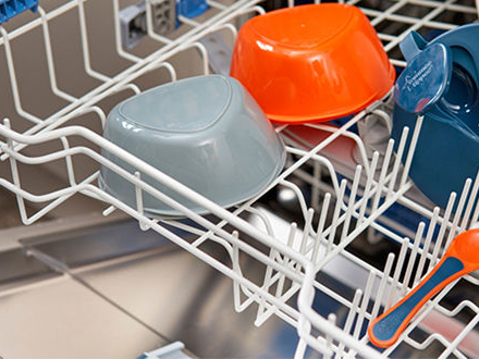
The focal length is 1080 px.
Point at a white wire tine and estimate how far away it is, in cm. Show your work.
Pixel: (351, 203)
Edge pixels: (341, 243), (359, 164)
Size in pixels = sqrt((359 - 341)^2 + (243 - 164)^2) = 81 px
True size ≈ 5.4 cm
Depth = focal length * true size / size in pixels = 1080 * 5.4 / 81 = 72.0 cm
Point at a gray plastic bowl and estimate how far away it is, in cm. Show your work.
Pixel: (195, 143)
Edge pixels: (106, 138), (282, 145)
Size in pixels = sqrt((282 - 106)^2 + (145 - 138)^2) = 176 px
True size ≈ 12.0 cm
Depth = focal length * true size / size in pixels = 1080 * 12.0 / 176 = 73.6 cm
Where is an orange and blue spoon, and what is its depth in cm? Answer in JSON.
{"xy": [438, 279], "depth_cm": 69.1}
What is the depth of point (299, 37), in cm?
81.8
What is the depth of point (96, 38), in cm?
95.9
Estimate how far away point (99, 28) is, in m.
0.95
